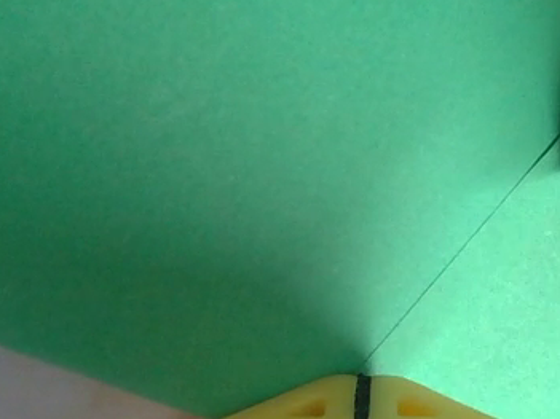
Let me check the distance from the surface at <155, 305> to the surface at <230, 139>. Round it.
2 cm.
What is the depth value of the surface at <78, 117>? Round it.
6 cm.
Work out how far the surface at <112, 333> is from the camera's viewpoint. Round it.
7 cm.
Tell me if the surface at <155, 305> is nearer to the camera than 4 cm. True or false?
False.
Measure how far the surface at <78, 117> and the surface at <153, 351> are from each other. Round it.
3 cm.
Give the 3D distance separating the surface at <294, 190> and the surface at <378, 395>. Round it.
3 cm.
